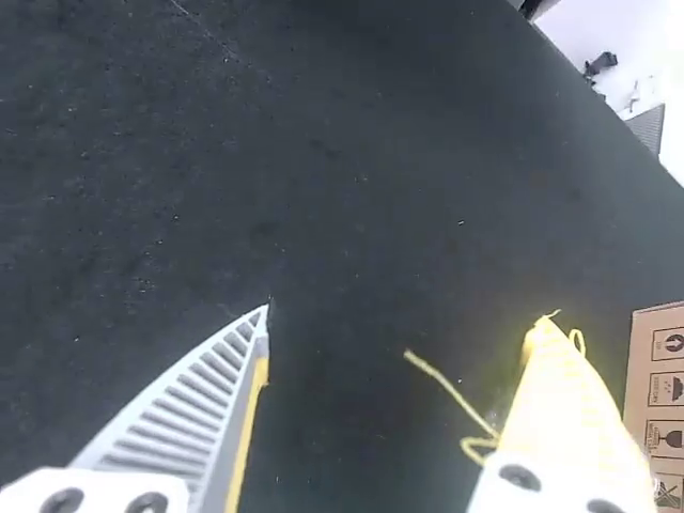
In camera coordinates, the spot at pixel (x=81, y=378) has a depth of 182 mm.
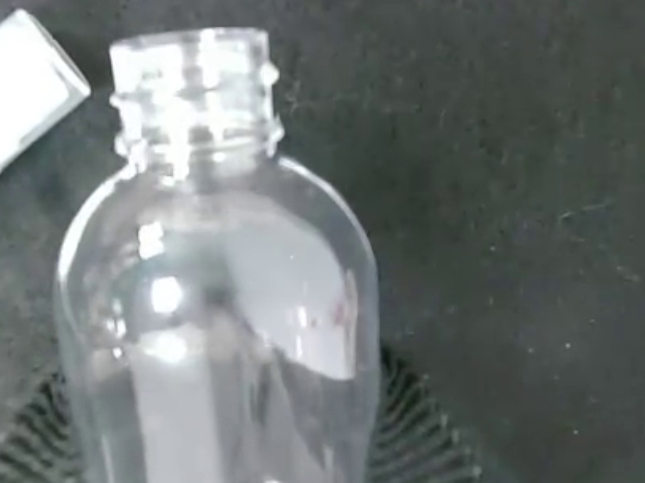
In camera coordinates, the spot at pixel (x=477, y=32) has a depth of 137 mm.
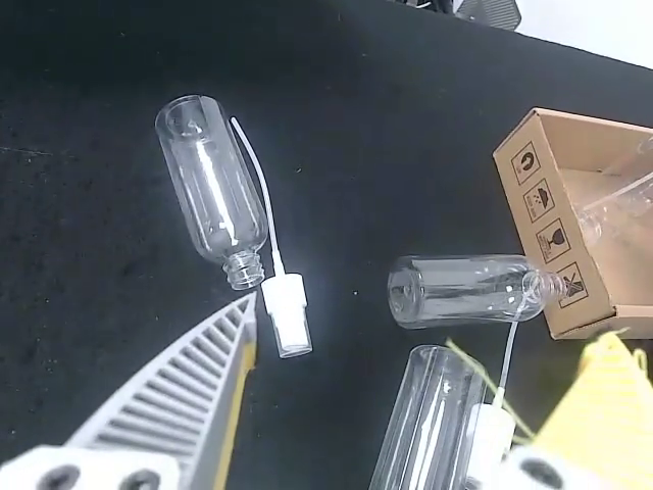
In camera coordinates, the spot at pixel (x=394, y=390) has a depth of 270 mm.
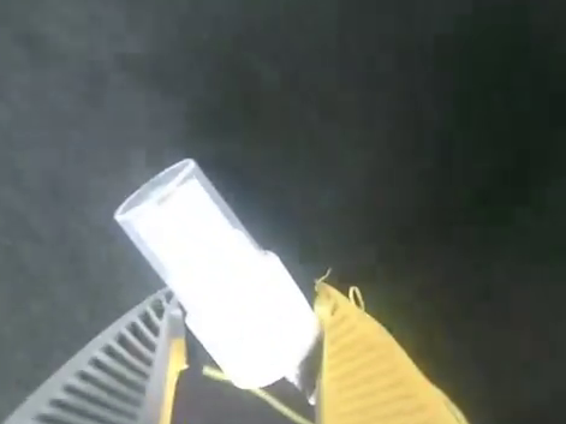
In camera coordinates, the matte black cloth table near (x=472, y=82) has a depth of 127 mm.
